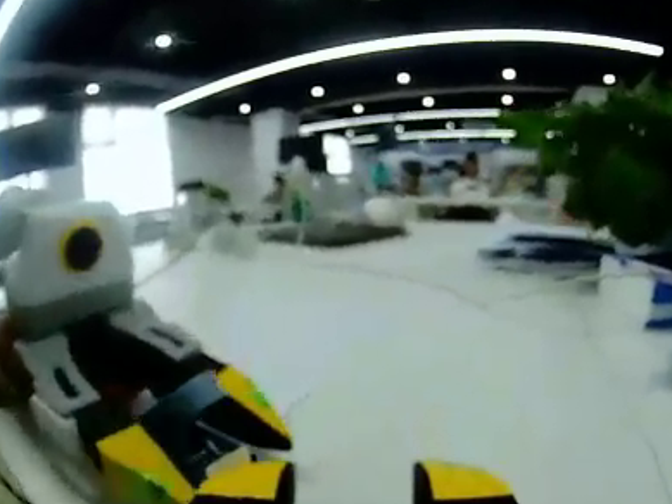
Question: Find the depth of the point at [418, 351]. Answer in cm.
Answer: 25.8 cm

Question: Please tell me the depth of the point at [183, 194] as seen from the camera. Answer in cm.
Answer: 90.1 cm

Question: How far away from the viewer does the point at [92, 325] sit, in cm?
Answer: 16.9 cm

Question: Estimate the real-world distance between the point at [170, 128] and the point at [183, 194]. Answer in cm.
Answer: 492.6 cm

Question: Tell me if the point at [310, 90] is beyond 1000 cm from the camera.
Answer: No

